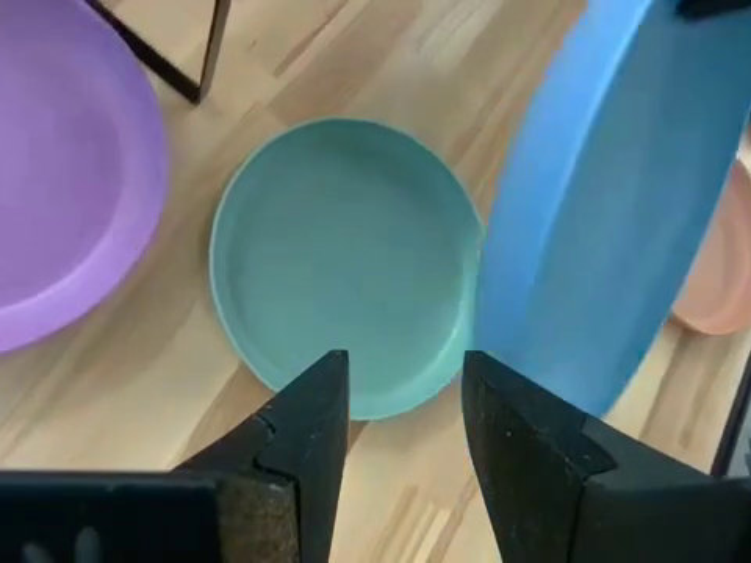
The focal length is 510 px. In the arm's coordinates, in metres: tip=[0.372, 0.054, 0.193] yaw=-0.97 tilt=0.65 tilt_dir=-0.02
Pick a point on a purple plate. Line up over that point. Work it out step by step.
Purple plate: at (16, 155)
Where the gripper would land: (243, 372)
Gap right in the image ≈ -0.122 m
Gap up in the image ≈ 0.109 m
Image right, in the arm's axes = (cos(yaw), sin(yaw)) = (cos(-0.97), sin(-0.97)) = (0.565, -0.825)
Image up, in the arm's axes = (-sin(yaw), cos(yaw)) = (0.825, 0.565)
Move = gap right × image right + gap up × image up = -0.122 × (0.565, -0.825) + 0.109 × (0.825, 0.565) = (0.021, 0.162) m
Goal = tip + move = (0.372, 0.054) + (0.021, 0.162) = (0.393, 0.216) m
Distance to move = √(0.021² + 0.162²) = 0.163 m
Already lined up (within 0.02 m)? 0.163 ≥ 0.02, so no
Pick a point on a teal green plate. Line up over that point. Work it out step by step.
Teal green plate: at (348, 240)
Where the gripper would land: (243, 372)
Gap right in the image ≈ 0.062 m
Gap up in the image ≈ 0.084 m
Image right, in the arm's axes = (cos(yaw), sin(yaw)) = (cos(-0.97), sin(-0.97)) = (0.565, -0.825)
Image up, in the arm's axes = (-sin(yaw), cos(yaw)) = (0.825, 0.565)
Move = gap right × image right + gap up × image up = 0.062 × (0.565, -0.825) + 0.084 × (0.825, 0.565) = (0.104, -0.004) m
Goal = tip + move = (0.372, 0.054) + (0.104, -0.004) = (0.476, 0.050) m
Distance to move = √(0.104² + (-0.004)²) = 0.104 m
Already lined up (within 0.02 m)? 0.104 ≥ 0.02, so no
